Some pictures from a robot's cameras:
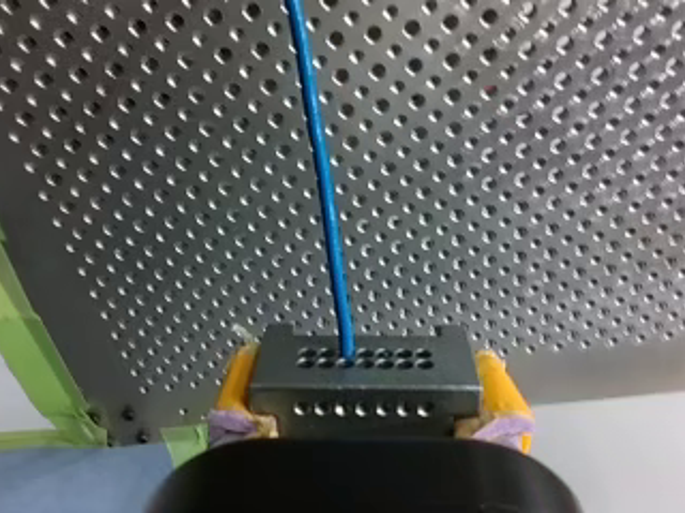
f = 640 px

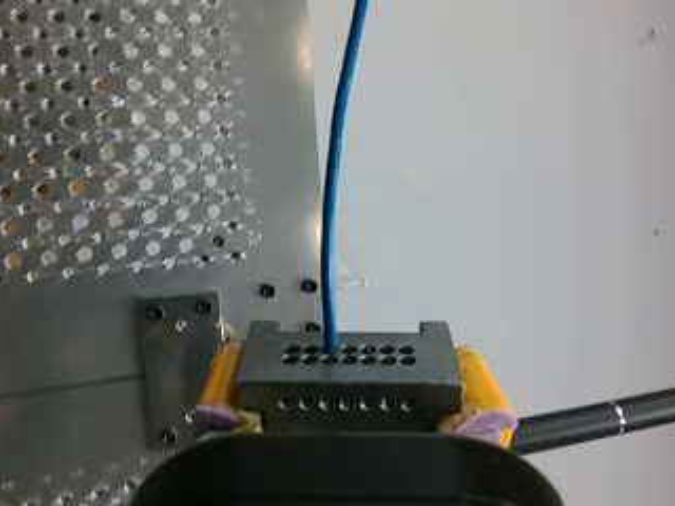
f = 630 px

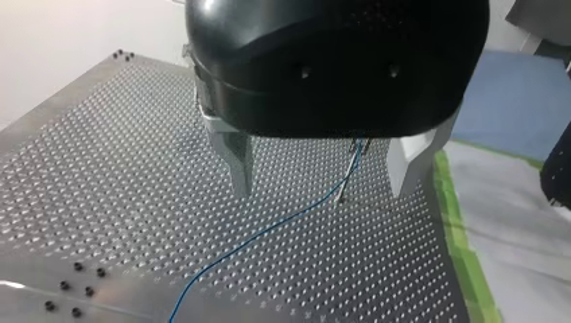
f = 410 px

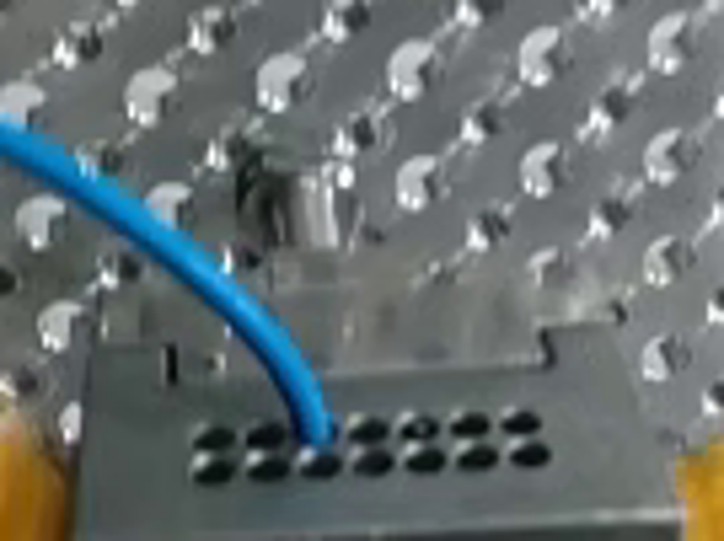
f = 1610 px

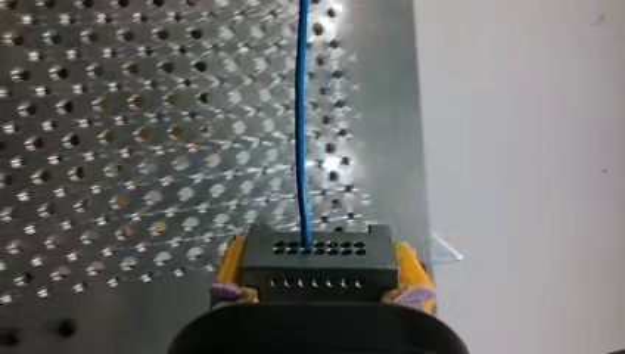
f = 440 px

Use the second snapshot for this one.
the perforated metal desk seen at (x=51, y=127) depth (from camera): 15.0 inches.
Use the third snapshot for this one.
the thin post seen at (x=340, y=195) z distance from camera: 29.1 inches.
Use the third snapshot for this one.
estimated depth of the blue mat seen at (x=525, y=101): 48.8 inches.
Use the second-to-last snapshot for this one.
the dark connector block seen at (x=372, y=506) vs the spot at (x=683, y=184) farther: The spot at (x=683, y=184).
